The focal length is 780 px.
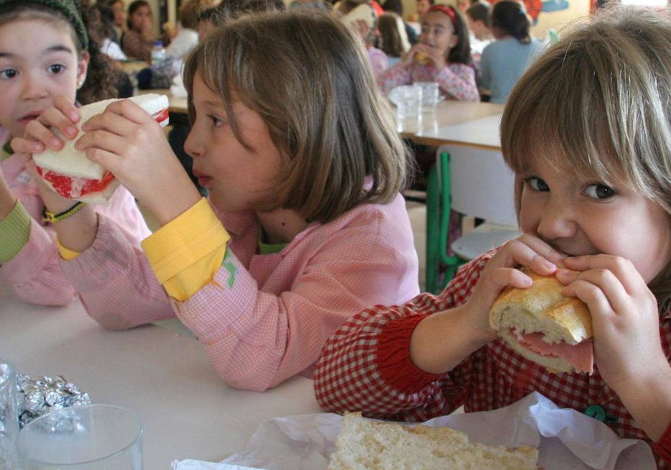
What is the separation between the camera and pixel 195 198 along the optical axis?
1.16 m

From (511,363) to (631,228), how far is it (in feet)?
1.11

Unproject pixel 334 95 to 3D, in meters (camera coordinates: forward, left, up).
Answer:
(1.45, 0.00, 0.26)

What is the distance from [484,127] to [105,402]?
9.44 ft

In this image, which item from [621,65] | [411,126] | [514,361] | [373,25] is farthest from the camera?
[373,25]

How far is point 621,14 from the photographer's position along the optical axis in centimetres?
110

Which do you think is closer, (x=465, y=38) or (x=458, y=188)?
(x=458, y=188)

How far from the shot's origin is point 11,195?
5.06 ft

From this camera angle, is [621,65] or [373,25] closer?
[621,65]

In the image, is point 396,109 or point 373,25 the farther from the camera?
point 373,25

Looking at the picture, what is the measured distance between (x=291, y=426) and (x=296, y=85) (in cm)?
65

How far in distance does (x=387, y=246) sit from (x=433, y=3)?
31.4 ft

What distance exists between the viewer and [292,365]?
122 cm

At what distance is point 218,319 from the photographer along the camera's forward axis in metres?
1.17

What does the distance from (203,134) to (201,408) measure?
526 mm

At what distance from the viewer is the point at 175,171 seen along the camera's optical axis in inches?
45.4

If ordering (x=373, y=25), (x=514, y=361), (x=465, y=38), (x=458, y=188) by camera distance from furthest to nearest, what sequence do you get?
(x=373, y=25) → (x=465, y=38) → (x=458, y=188) → (x=514, y=361)

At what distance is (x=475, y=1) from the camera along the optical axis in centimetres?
925

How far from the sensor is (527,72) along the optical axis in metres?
1.09

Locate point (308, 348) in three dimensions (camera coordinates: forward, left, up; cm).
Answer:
(125, 4, -18)

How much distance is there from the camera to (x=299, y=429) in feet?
3.30

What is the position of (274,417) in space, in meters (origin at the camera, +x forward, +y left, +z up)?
(1.06, 0.08, -0.25)

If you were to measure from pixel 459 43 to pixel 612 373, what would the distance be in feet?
15.7
